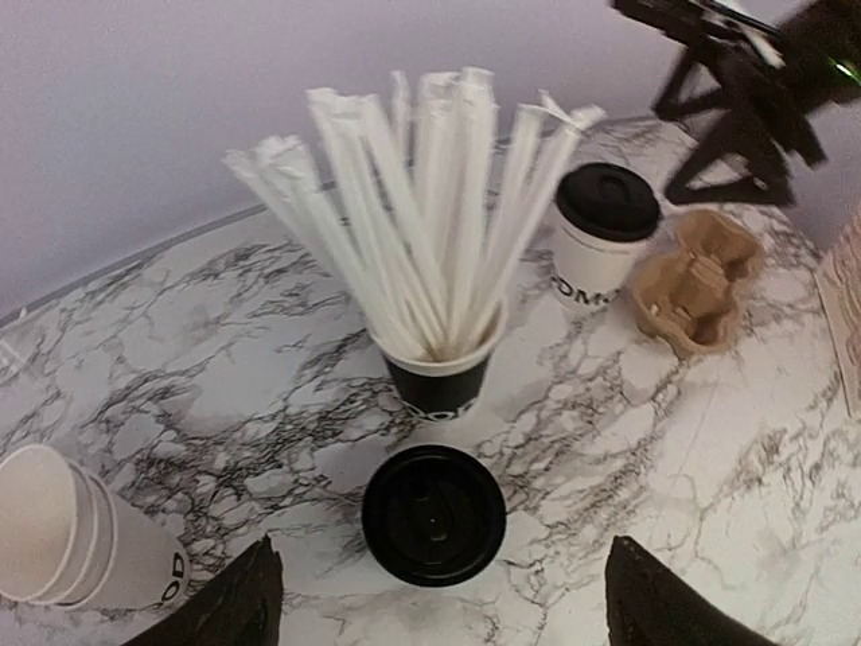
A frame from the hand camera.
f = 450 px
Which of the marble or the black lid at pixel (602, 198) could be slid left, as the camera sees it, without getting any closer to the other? The marble.
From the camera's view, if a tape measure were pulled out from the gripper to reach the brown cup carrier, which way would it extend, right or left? Right.
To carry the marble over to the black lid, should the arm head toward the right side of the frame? Yes.
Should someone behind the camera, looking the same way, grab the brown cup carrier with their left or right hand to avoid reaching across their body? Right.
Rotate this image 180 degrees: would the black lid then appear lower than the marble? Yes.
